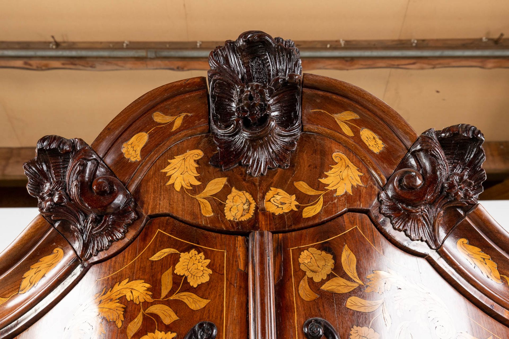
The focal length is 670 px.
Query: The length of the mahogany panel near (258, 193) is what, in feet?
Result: 1.7
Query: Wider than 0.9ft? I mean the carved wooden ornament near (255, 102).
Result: no
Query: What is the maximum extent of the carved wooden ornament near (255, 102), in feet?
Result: 1.0
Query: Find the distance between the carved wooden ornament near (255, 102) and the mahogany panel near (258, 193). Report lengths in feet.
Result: 0.6
